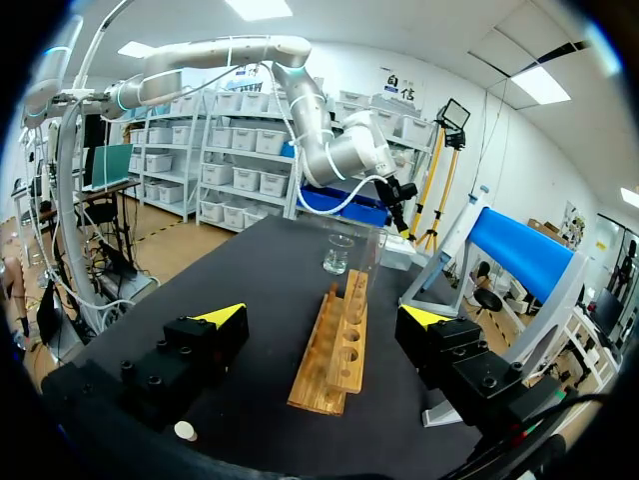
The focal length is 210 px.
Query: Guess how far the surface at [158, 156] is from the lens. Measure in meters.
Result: About 2.170 m
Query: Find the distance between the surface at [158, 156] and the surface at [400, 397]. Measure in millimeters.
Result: About 3427 mm
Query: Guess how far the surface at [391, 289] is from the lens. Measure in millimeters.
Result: About 500 mm
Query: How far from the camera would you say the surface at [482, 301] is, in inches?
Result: About 50.8 in
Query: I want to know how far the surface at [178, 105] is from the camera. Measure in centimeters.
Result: About 186.2 cm
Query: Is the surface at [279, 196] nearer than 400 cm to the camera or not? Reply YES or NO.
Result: YES
